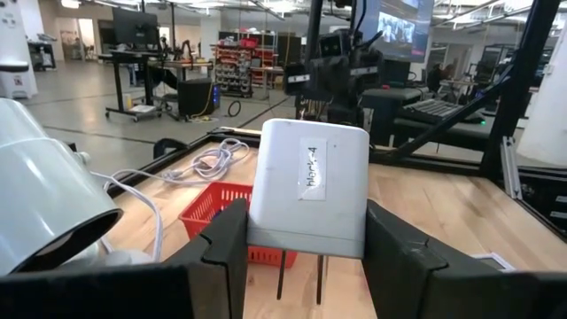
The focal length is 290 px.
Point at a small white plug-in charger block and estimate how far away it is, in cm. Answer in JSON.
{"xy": [310, 193], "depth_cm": 9.0}
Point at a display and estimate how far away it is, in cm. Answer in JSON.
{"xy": [394, 17], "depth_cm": 112.4}
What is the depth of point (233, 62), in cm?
493.8
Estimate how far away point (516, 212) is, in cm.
53.0
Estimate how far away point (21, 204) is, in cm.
23.3
